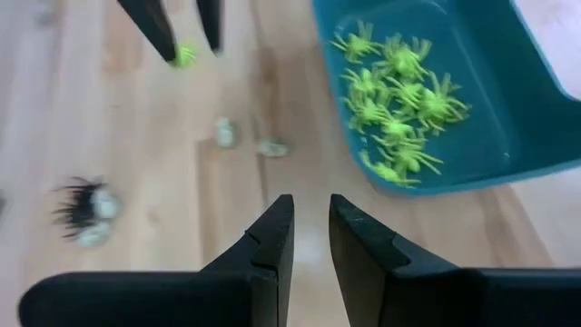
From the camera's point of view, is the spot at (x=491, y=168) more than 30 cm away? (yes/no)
no
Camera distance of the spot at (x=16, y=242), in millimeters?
about 212 mm
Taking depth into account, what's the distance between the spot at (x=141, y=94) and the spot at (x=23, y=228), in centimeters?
about 13.0 cm
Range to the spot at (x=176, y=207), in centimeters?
about 19.6 cm
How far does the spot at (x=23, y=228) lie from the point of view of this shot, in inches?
about 8.5 in
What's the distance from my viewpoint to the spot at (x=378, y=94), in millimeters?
about 184 mm
